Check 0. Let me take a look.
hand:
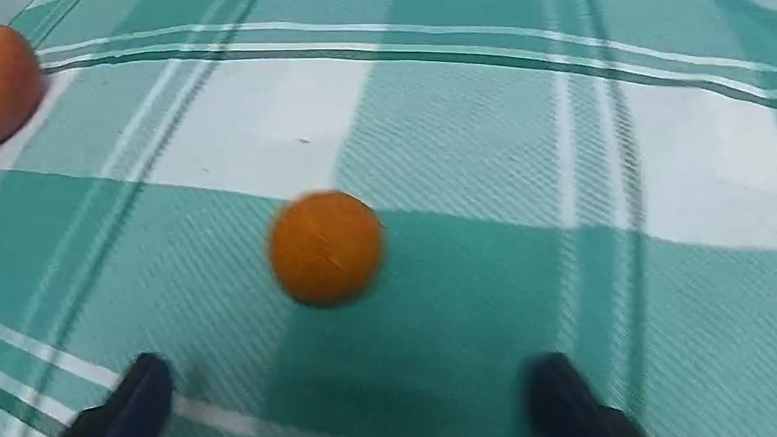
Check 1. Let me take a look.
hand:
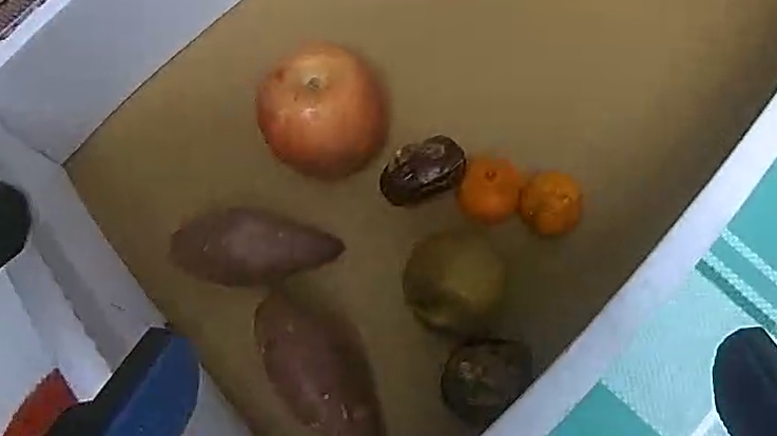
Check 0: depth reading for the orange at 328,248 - 0.127 meters.
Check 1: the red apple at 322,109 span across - 0.068 meters.
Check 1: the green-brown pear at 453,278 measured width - 0.046 meters.
